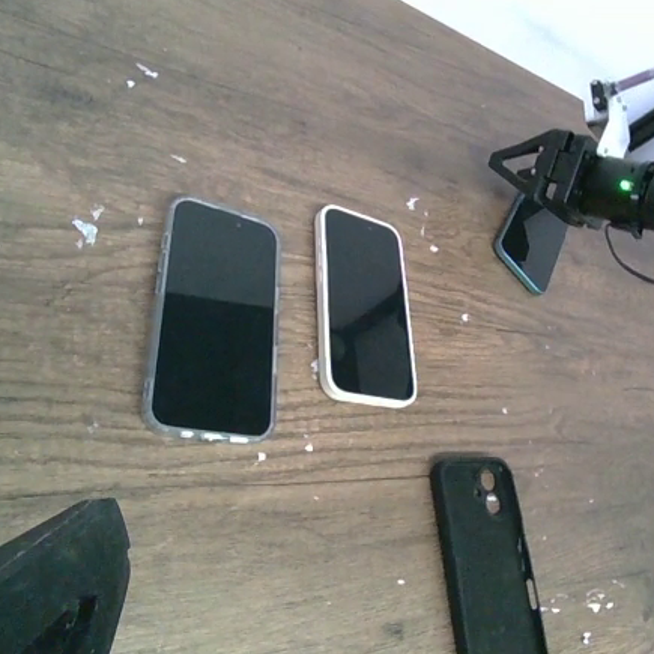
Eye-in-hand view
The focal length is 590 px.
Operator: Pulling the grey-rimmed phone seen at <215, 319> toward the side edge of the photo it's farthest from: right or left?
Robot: right
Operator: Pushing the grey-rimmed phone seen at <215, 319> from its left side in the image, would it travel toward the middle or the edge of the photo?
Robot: the middle
